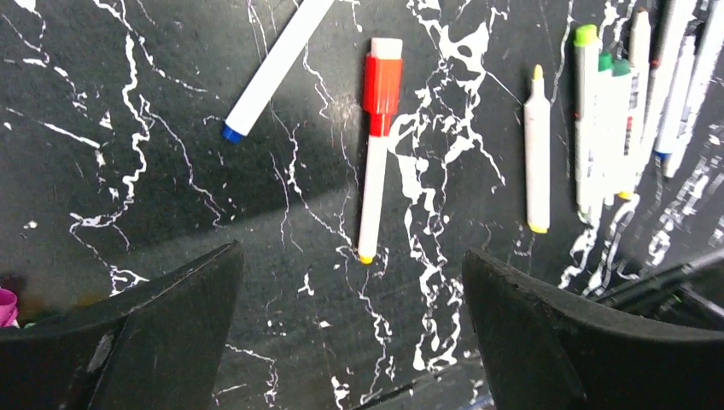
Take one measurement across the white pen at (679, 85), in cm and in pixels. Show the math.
Real size ≈ 8.2 cm
Opposite edges: (662, 159), (692, 36)
Size in pixels = √((692 - 662)² + (159 - 36)²) = 127 px
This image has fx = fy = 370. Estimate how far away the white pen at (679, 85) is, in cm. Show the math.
Distance from the camera = focal length × real size / size in pixels = 370 × 8.2 / 127 = 23.9 cm
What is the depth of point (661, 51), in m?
0.217
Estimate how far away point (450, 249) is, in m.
0.237
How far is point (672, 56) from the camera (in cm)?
21.8
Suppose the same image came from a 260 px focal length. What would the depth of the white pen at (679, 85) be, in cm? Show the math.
Distance from the camera = focal length × real size / size in pixels = 260 × 8.2 / 127 = 16.8 cm
